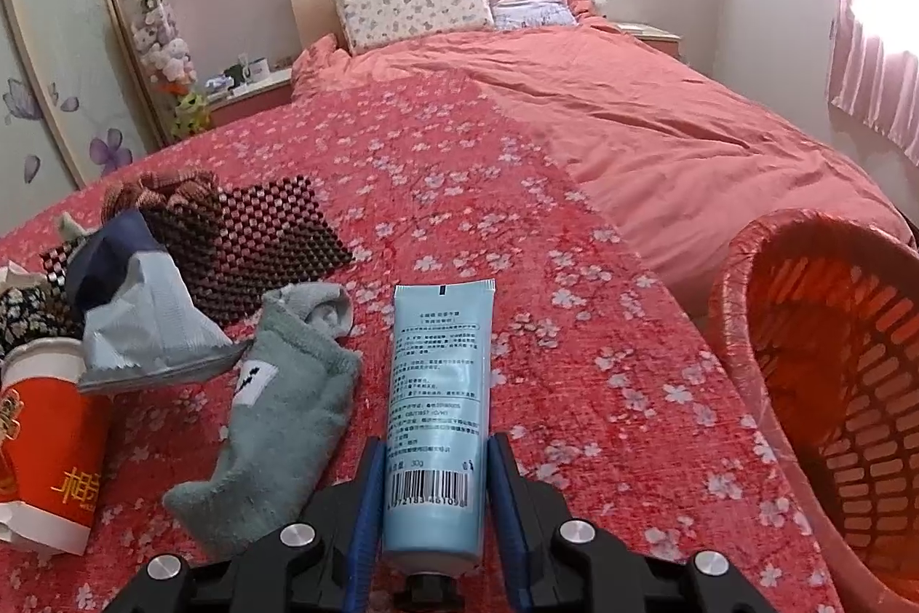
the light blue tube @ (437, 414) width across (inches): 0.9
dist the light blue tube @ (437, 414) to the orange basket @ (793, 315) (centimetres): 30.4
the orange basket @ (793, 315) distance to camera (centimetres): 25.8
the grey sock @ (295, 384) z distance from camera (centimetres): 13.1
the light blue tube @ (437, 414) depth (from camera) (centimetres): 10.9
